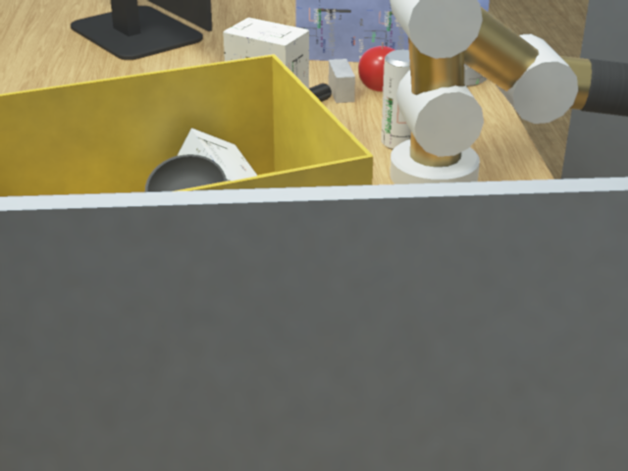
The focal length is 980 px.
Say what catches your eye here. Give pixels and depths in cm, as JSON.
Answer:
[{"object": "box", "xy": [341, 80], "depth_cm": 150.6}]

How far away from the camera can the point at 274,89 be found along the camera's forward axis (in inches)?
49.59

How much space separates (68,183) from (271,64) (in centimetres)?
29.6

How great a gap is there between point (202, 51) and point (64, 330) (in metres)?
1.00

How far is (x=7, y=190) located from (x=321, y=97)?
0.52 metres

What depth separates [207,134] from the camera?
123.0 centimetres

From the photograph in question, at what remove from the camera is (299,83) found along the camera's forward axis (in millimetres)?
1166

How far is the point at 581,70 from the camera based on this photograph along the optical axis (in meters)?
1.30

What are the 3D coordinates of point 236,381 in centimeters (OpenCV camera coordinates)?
(-6.5, 12.4, 83.1)

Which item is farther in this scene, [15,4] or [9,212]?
[15,4]

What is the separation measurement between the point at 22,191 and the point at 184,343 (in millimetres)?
493

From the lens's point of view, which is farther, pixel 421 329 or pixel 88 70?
pixel 88 70

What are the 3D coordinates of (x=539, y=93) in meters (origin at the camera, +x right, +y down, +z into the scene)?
(0.297, -0.187, 1.292)

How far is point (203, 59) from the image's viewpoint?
167.6cm

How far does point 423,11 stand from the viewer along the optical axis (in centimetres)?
114.1

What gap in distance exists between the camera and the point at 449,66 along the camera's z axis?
1201 mm

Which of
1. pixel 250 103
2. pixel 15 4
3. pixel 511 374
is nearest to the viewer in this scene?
pixel 511 374

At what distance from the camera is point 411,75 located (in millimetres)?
1233
